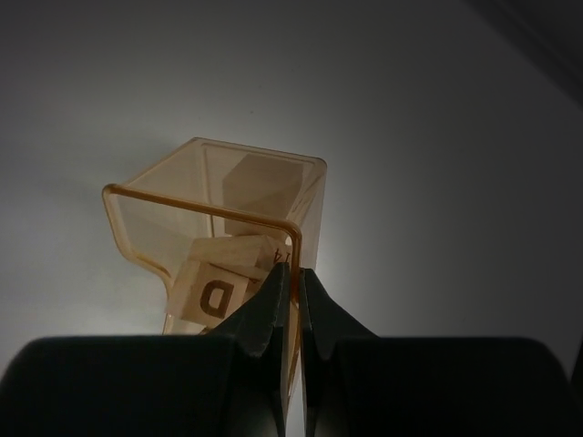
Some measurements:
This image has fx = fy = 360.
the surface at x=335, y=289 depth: 0.32 m.
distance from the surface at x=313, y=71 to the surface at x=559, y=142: 0.33 m.
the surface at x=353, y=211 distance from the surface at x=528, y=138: 0.25 m.
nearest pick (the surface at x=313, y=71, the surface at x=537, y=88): The surface at x=313, y=71.
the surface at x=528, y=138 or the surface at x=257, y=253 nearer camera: The surface at x=257, y=253.
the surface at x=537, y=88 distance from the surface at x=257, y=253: 0.43 m.
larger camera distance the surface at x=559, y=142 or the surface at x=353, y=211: The surface at x=559, y=142.
